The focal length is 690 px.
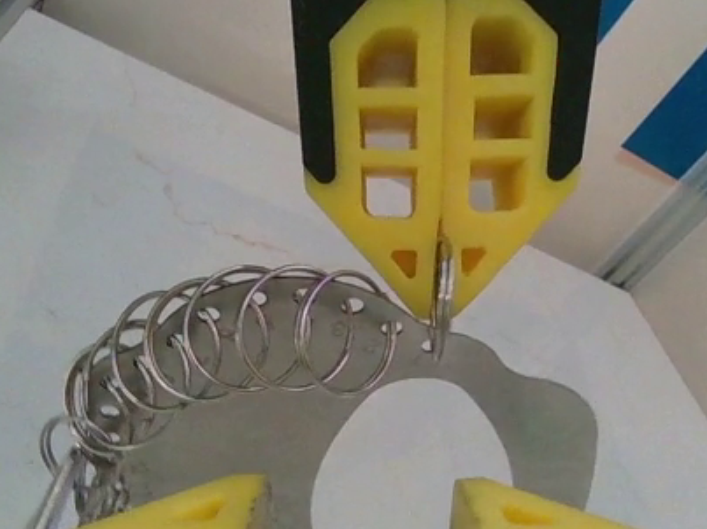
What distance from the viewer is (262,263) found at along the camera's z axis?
469mm

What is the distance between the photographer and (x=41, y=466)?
28.1cm

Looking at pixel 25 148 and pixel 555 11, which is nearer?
pixel 555 11

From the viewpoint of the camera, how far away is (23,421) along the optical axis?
11.51 inches

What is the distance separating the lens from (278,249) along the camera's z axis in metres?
0.493

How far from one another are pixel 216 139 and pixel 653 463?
0.442m

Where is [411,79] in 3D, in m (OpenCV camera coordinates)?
(0.011, -0.034, 0.126)

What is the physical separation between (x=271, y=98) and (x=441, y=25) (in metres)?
0.602

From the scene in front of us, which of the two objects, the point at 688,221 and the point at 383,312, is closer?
the point at 383,312

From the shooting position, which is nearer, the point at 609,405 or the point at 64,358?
the point at 64,358

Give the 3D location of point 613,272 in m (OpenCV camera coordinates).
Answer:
(0.333, 0.010, 0.882)

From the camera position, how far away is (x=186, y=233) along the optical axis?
1.475 ft

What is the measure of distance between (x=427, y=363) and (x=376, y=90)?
5.4cm

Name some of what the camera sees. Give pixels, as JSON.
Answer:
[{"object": "small ring", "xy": [444, 289]}, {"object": "keyring", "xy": [549, 423]}]

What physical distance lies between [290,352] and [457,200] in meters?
0.043

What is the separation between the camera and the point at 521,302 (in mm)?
648

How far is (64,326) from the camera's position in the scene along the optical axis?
340 mm

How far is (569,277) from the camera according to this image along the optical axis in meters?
0.759
